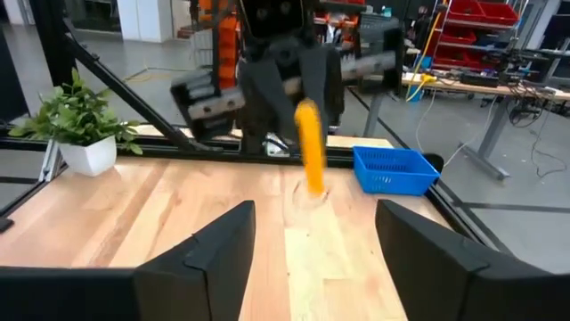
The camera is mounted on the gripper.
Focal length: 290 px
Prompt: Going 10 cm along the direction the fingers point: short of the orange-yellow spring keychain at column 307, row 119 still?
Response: nope

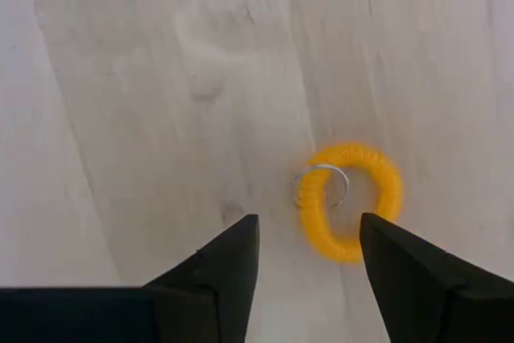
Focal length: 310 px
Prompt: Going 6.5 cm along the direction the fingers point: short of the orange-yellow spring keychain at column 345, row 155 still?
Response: nope

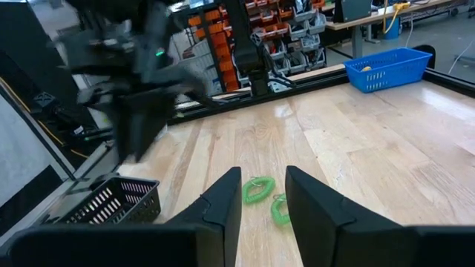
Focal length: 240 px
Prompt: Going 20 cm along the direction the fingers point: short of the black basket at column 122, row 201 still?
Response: yep

